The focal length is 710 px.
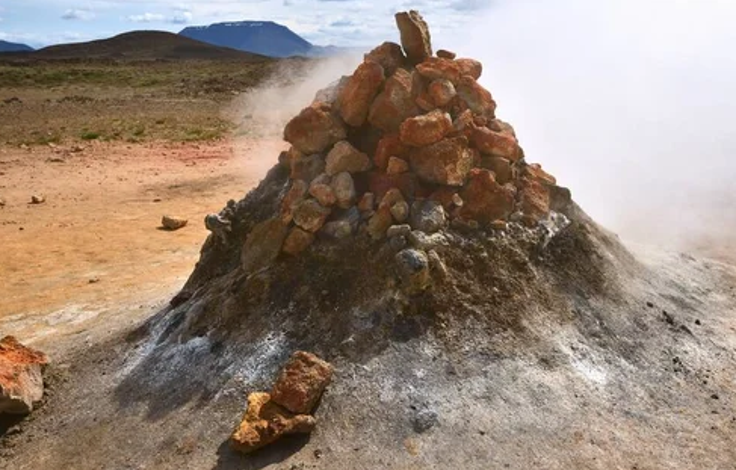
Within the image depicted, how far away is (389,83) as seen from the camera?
4.43 meters

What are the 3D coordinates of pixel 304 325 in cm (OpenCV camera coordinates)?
(-36, 51, 401)

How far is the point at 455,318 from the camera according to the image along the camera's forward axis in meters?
3.94

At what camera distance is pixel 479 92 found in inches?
181

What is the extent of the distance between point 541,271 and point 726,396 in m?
1.19

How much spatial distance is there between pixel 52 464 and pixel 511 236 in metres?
2.83

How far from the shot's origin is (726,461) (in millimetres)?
3352

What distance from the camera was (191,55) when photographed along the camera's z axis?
57114 mm

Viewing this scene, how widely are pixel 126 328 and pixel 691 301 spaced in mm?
3889

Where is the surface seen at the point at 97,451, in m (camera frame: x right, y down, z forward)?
(-1.40, 1.11, 3.66)

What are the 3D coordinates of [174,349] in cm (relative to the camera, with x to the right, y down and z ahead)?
(-116, 69, 425)

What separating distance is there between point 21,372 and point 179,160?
32.2 feet

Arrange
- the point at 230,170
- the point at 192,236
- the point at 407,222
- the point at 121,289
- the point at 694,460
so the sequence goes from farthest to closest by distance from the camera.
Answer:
the point at 230,170, the point at 192,236, the point at 121,289, the point at 407,222, the point at 694,460

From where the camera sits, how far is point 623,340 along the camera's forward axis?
13.5 ft

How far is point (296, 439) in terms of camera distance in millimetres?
3480

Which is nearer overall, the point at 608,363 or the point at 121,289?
the point at 608,363

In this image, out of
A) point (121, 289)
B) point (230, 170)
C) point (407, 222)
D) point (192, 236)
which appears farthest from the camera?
point (230, 170)

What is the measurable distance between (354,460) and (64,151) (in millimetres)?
12827

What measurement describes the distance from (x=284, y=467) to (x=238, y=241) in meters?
1.93

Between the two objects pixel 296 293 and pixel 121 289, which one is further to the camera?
pixel 121 289

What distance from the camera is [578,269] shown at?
4438 mm

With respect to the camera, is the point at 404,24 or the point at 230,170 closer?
the point at 404,24

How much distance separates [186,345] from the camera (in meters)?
4.23
